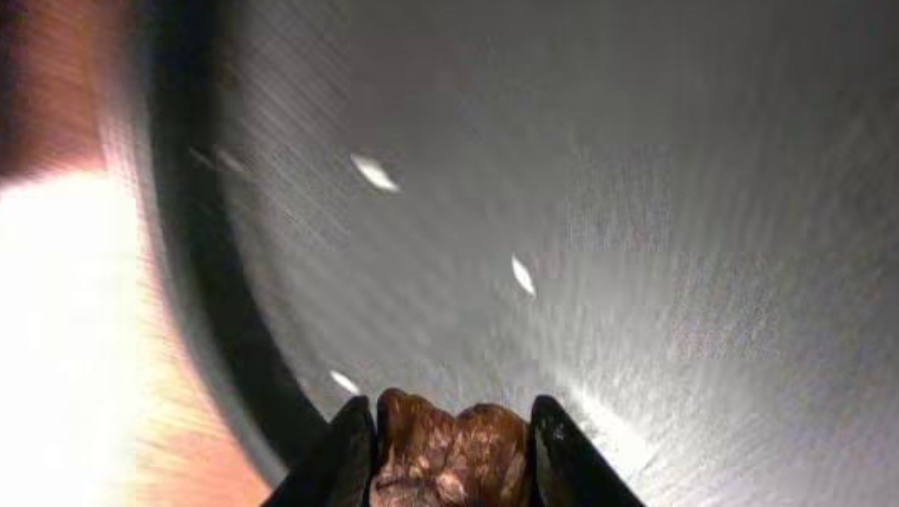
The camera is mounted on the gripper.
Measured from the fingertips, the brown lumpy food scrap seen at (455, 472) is 0.6 in away.
